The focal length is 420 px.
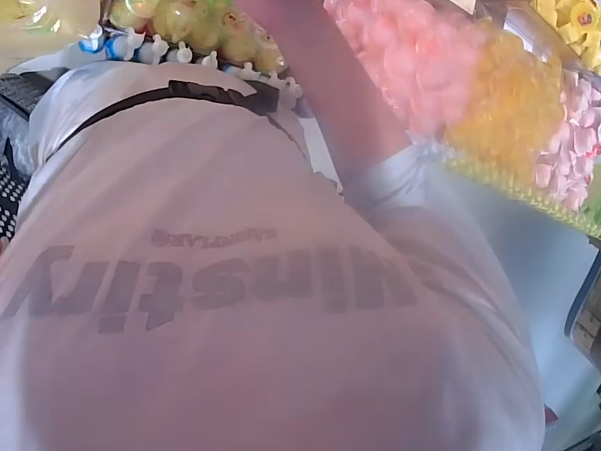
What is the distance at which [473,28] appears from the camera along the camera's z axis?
647 mm

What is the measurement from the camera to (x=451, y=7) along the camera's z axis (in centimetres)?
66.9

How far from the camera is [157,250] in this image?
9.33 inches

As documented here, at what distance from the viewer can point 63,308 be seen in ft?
0.64

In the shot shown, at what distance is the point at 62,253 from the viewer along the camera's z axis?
8.52 inches

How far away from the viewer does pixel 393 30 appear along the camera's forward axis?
577 mm

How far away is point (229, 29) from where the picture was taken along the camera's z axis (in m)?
0.56

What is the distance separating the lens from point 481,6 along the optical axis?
70.4 cm

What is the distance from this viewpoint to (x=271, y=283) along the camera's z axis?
24.0 cm

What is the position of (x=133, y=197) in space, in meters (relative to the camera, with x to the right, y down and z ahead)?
(-0.110, -0.018, 0.263)

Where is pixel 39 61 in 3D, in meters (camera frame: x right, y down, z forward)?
(-0.763, -0.497, 1.021)
